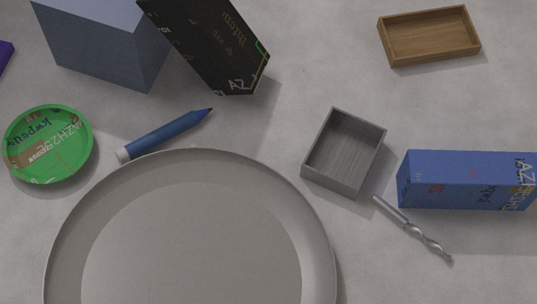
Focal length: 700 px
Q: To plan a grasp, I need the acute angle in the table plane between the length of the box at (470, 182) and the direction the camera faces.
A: 87°.
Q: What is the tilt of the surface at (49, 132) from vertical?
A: 90°.
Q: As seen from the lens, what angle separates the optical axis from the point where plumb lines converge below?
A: 27°.
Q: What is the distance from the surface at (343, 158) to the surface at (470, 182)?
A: 121 millimeters.
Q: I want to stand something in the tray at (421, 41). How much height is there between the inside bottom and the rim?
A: 13 millimeters.
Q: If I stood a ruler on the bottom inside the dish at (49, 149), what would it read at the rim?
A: 10 millimeters.
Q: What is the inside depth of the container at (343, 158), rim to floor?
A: 22 millimeters.
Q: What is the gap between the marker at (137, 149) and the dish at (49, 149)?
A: 21 millimeters.
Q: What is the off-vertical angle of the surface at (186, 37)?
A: 0°.
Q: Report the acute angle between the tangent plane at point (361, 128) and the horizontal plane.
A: 90°.
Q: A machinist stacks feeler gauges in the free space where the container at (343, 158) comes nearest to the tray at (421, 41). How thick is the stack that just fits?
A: 81 millimeters.
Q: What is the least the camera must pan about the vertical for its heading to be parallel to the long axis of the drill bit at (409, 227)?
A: 51°.
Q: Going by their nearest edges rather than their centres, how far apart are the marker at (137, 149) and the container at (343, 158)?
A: 103 millimeters.
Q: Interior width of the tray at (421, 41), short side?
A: 49 millimeters.
